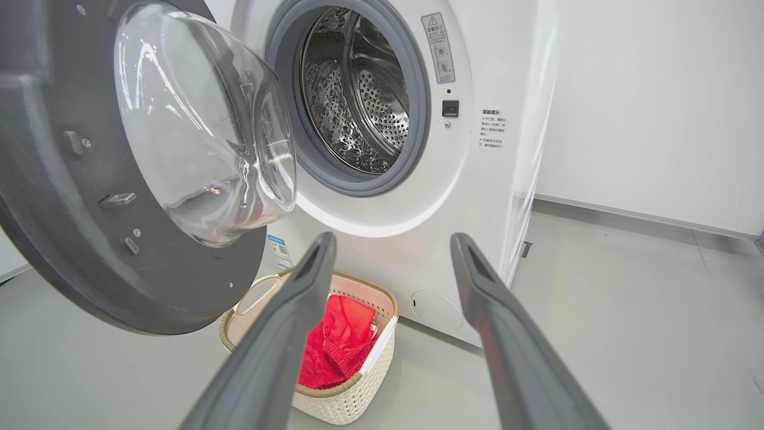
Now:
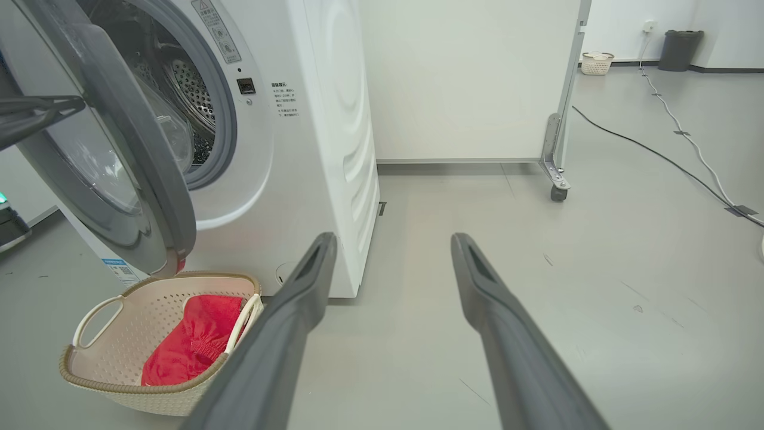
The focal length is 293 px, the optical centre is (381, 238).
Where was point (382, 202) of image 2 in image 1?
[527, 242]
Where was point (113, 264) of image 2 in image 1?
[274, 241]
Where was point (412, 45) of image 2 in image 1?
[613, 74]
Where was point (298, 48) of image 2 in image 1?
[529, 75]
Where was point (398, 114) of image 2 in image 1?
[572, 148]
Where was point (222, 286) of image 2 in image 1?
[360, 294]
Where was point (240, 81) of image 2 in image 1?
[445, 103]
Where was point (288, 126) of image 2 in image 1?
[485, 157]
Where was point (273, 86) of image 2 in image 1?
[484, 113]
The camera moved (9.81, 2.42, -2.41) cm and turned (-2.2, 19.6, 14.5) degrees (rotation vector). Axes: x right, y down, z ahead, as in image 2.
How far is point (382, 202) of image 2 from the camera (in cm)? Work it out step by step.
In image 1: (527, 242)
Lens distortion: small
With the camera's turn undone = (527, 242) rotated by (2.2, -19.6, -14.5) degrees = (413, 210)
Shift in x = 413 - 382 = 31 px
Pixels from centre = 413 - 381 = 32 px
Depth = (focal length × move right - pixels from centre × move ahead) / shift = (293 × 9.81 - 32 × (-2.41)) / 31 = (2874.33 - (-77.12)) / 31 = 2951.45 / 31 = 95.2 cm
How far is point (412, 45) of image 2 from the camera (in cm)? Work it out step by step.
In image 1: (613, 74)
Lens distortion: too large to triangulate
Depth ≈ 79.6 cm
